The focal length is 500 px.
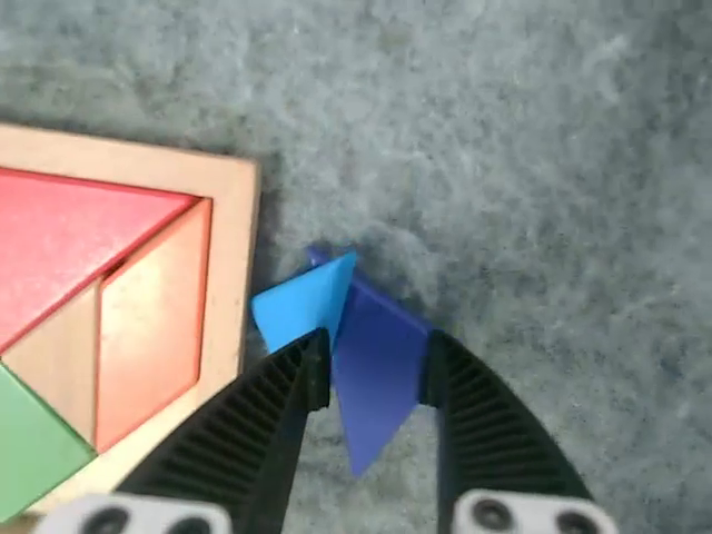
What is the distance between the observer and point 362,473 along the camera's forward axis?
0.147m

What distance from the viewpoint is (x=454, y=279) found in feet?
0.451

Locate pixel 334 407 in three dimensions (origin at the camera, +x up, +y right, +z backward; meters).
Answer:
(-0.040, -0.009, -0.144)

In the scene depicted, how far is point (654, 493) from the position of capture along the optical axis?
6.00 inches

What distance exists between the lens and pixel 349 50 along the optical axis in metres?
0.126

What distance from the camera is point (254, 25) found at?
4.87 inches

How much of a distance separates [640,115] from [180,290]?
0.415 feet

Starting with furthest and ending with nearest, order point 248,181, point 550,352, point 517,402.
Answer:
point 550,352 → point 248,181 → point 517,402

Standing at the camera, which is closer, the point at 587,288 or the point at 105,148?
the point at 105,148

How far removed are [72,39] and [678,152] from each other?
15.7cm

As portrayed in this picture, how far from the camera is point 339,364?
0.134m

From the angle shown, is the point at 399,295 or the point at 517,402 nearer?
the point at 517,402

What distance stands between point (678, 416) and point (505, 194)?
85 millimetres

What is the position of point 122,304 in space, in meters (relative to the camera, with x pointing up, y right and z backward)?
(-0.009, -0.061, -0.125)

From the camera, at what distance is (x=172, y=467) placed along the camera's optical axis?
8.2 centimetres

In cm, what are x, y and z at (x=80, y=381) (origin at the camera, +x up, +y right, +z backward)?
(-2.9, -7.3, -12.8)

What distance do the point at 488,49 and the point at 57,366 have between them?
13.5 centimetres

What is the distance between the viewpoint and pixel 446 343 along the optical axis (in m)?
0.121

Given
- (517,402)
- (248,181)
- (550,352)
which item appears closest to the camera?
(517,402)

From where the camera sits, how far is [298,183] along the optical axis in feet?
0.430

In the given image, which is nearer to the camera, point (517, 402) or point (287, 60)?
point (517, 402)

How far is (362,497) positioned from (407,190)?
0.091 m

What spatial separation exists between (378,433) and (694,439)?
95 mm
